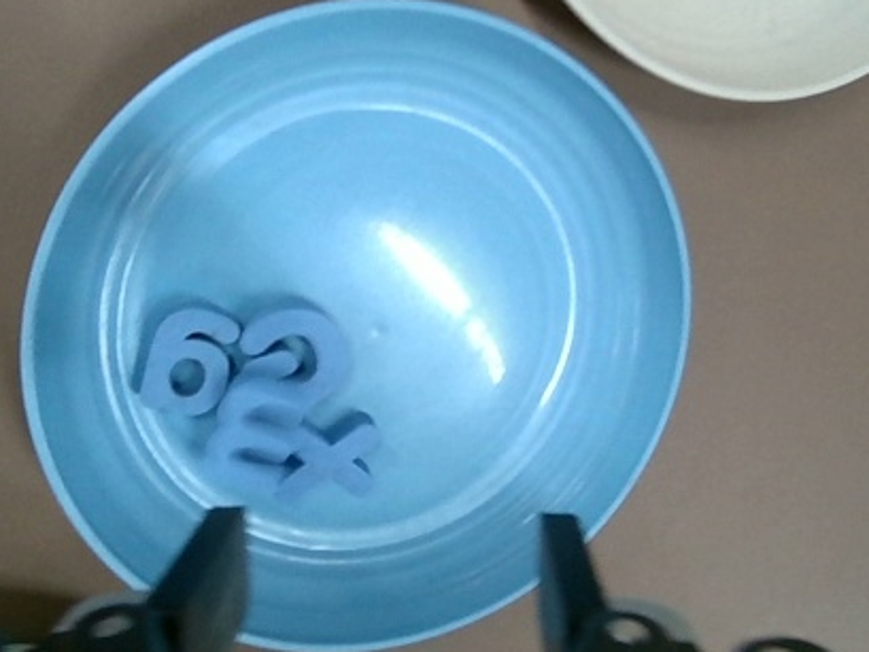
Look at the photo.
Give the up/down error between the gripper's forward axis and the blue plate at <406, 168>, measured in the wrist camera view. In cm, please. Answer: Roughly 8.3 cm up.
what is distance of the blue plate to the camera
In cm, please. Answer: Around 25.2 cm.
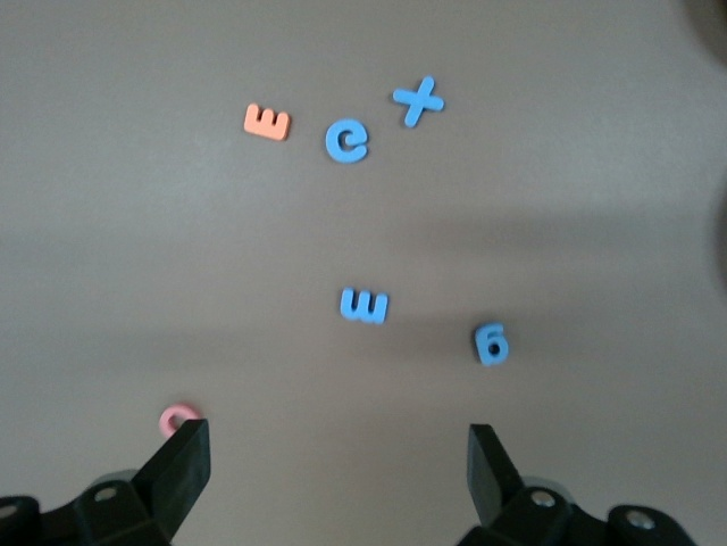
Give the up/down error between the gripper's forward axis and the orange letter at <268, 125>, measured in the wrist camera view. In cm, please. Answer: Roughly 16.2 cm up.
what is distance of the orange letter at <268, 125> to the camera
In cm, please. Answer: Around 33.2 cm.
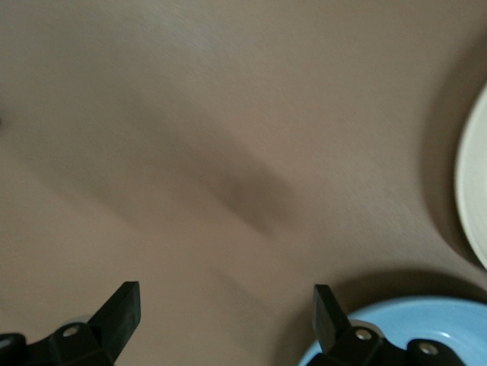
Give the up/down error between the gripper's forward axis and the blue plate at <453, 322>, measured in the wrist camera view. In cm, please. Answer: Roughly 4.0 cm down.
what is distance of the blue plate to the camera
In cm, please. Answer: Around 21.1 cm.
